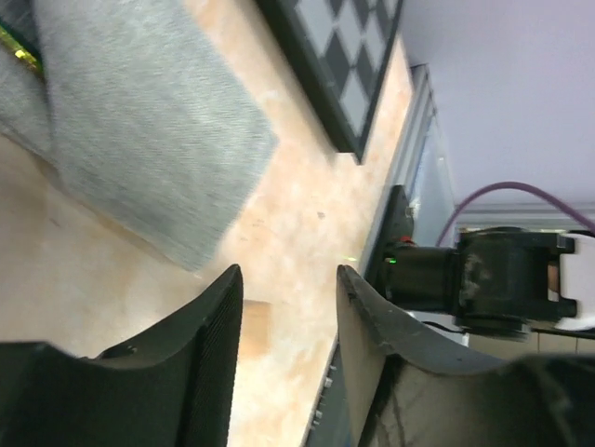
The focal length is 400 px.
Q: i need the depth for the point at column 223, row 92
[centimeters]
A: 16.6 centimeters
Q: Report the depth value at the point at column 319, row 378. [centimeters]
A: 30.2 centimeters
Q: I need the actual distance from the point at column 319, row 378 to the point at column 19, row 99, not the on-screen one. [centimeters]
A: 26.2 centimeters
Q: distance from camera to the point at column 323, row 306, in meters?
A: 0.307 meters
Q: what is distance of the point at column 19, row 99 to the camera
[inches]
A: 4.3 inches
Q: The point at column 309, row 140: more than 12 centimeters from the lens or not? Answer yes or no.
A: yes
